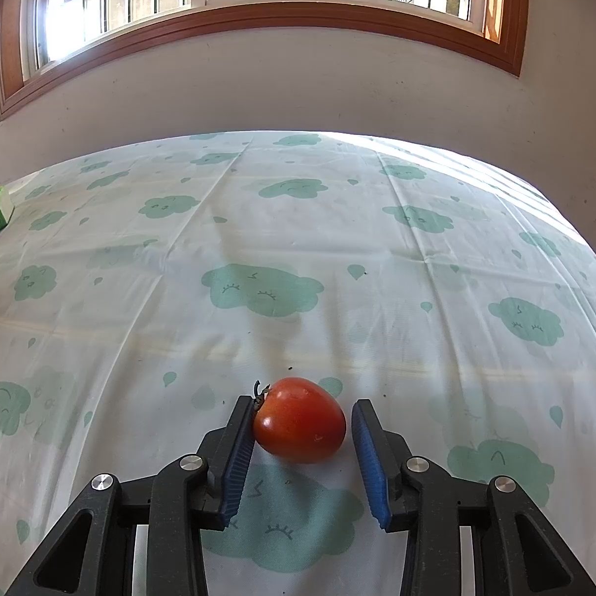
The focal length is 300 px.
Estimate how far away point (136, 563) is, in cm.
7.9
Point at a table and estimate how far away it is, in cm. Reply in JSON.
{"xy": [351, 241], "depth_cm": 21.4}
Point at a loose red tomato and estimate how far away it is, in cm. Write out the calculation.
Pixel: (300, 420)
Edge pixels: (262, 403), (342, 443)
Apparent span = √((342 - 262)² + (443 - 403)²) = 89 px
Actual span ≈ 3.2 cm
Depth = focal length · actual span / apparent span = 300 · 3.2 / 89 = 10.8 cm
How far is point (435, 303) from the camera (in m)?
0.176
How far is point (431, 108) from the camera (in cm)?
51.6
